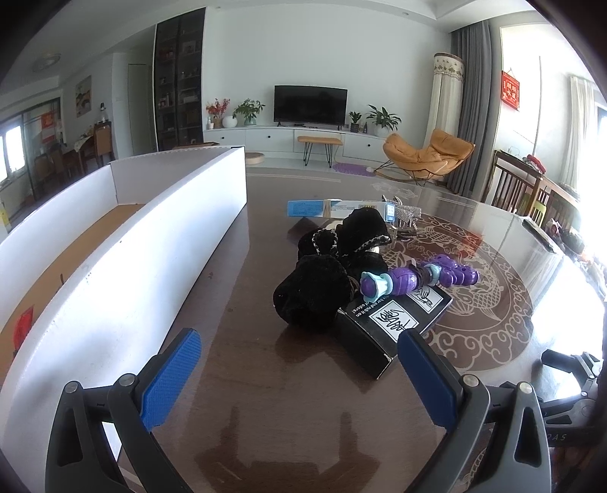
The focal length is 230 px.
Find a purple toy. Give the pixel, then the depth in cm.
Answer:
(417, 279), 16.9 cm

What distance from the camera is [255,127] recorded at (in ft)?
7.834

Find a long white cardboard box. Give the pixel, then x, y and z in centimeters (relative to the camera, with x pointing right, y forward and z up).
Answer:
(125, 273), at (-10.9, 11.9, -0.7)

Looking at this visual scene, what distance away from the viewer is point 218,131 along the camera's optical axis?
243.3cm

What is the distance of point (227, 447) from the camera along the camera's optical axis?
109mm

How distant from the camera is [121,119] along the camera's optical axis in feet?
8.421

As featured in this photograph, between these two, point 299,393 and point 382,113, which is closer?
point 299,393

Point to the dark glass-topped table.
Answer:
(243, 303)

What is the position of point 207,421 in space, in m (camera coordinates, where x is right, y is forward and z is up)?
(-0.060, 0.121, -0.106)

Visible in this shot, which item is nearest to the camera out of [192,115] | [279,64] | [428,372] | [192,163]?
[428,372]

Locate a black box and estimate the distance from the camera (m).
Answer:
(391, 326), 0.153 m

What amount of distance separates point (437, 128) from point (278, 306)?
2.798 meters

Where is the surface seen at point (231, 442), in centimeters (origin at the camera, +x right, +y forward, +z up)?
(-4.2, 11.2, -11.4)

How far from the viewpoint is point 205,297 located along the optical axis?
212mm

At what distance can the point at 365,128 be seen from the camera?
2.354 m

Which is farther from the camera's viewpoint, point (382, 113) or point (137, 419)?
point (382, 113)

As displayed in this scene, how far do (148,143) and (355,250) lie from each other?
175.55 inches

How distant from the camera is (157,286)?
0.514ft

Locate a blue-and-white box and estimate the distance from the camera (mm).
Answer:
(326, 208), 279 mm

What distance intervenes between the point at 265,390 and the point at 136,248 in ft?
0.430

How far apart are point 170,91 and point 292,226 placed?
10.923ft

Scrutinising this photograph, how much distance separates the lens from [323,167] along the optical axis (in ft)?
7.517
